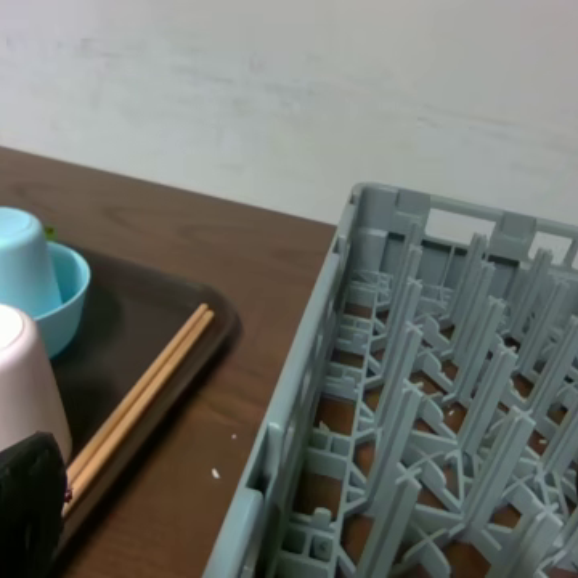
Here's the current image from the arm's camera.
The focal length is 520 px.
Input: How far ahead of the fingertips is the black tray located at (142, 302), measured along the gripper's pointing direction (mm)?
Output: 301 mm.
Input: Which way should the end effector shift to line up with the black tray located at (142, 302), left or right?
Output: From what I can see, left.
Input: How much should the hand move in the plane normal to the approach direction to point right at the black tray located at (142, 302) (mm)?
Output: Shift 136 mm left and 113 mm down.
